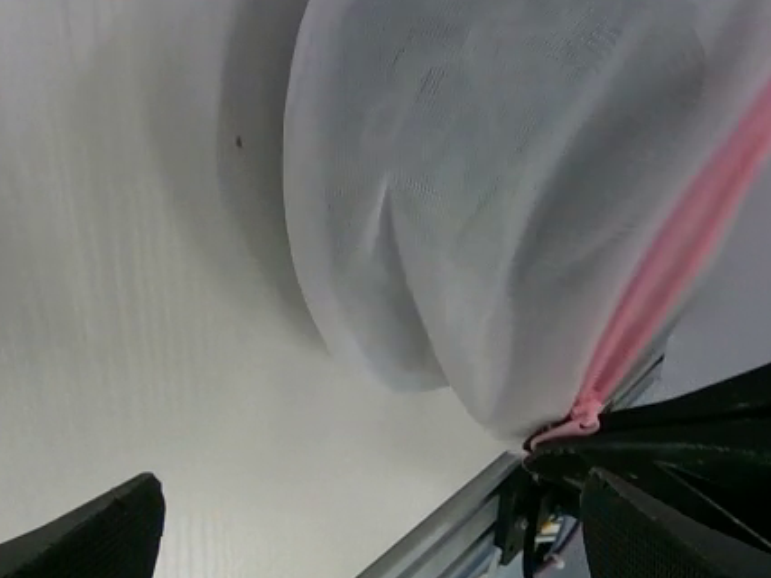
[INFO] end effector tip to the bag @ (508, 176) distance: 8.9 cm
